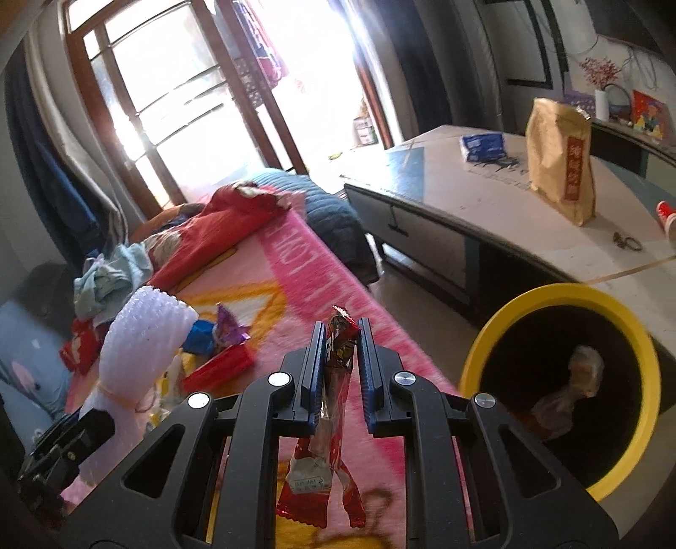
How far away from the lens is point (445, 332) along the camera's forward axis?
0.831 metres

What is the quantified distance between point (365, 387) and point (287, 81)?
2.460m

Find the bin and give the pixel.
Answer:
(562, 380)

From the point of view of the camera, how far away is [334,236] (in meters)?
0.688

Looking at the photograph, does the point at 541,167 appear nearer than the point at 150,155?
Yes

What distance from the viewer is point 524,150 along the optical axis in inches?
27.24

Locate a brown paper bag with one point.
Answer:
(560, 165)

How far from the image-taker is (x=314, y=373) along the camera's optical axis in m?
0.084

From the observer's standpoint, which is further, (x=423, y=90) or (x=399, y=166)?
(x=423, y=90)

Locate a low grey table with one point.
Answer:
(486, 199)

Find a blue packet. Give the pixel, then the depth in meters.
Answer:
(484, 146), 0.705 meters

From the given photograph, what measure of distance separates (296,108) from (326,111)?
0.346 metres

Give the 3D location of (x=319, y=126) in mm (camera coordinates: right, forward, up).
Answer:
(-187, 2337, 1427)

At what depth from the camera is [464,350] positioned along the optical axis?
749mm

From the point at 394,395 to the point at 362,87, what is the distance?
2039 millimetres

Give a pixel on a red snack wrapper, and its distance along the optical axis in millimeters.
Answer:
(334, 414), 93 millimeters

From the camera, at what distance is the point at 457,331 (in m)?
0.810

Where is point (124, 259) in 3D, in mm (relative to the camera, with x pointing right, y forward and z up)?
(-562, 513, 23)

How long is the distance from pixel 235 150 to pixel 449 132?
1255 millimetres

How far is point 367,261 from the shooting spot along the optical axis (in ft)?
2.567

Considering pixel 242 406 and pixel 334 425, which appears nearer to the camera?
pixel 242 406

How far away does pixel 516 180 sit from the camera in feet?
1.900
